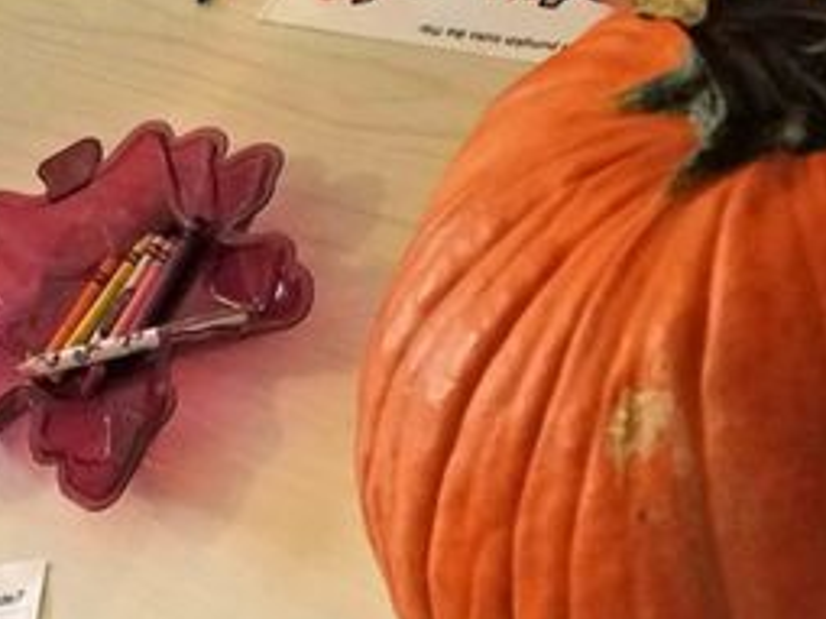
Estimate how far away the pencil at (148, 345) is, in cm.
82.1
